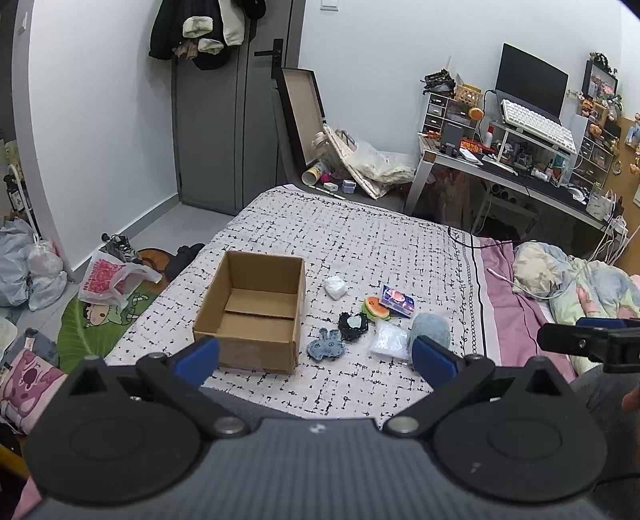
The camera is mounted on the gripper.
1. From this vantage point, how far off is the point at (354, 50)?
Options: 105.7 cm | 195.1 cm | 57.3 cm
105.7 cm
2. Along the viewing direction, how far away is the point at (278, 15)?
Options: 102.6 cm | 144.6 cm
102.6 cm
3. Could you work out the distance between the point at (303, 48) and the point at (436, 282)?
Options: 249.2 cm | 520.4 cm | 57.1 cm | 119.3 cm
119.3 cm
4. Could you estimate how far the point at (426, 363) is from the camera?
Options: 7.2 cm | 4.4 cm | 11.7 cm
11.7 cm
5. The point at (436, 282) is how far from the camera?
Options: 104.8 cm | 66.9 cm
66.9 cm
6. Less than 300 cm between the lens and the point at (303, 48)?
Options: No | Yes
Yes
